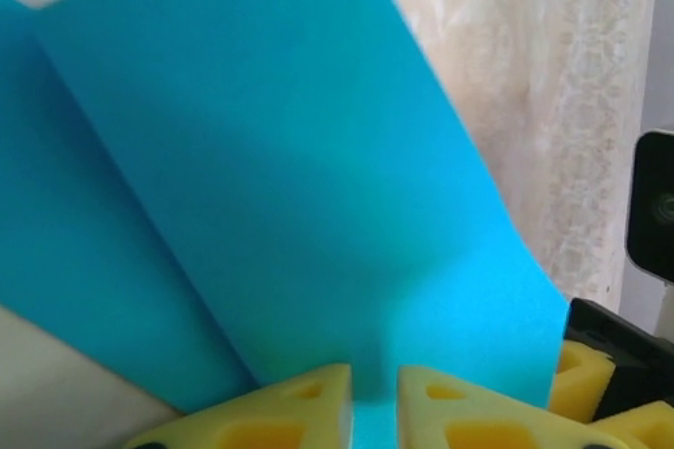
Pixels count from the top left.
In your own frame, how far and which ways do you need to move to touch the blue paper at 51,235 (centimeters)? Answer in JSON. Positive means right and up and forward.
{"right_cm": -3.5, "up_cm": 4.3, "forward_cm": -2.0}
